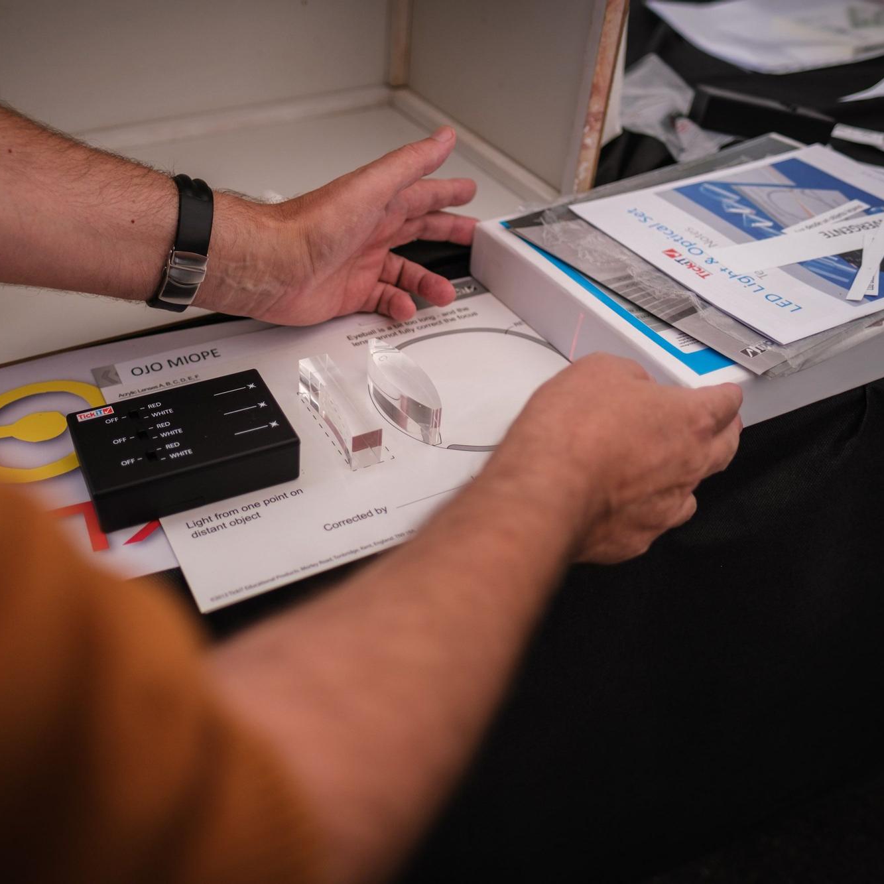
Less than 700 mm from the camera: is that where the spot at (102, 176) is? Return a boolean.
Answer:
true
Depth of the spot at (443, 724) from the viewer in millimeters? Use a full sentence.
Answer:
From the lens, the spot at (443, 724) is about 296 mm away.
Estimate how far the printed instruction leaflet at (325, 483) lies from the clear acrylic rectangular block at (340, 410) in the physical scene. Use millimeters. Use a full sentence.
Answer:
The clear acrylic rectangular block at (340, 410) and the printed instruction leaflet at (325, 483) are 42 mm apart.
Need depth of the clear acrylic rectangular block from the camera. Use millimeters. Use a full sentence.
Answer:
By my estimate, the clear acrylic rectangular block is 461 mm from the camera.
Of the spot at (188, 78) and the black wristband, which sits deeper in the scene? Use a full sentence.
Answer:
From the camera's viewpoint, the farther of the spot at (188, 78) and the black wristband is the spot at (188, 78).
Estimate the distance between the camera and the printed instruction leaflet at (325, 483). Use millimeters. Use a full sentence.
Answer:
By my estimate, the printed instruction leaflet at (325, 483) is 440 mm from the camera.
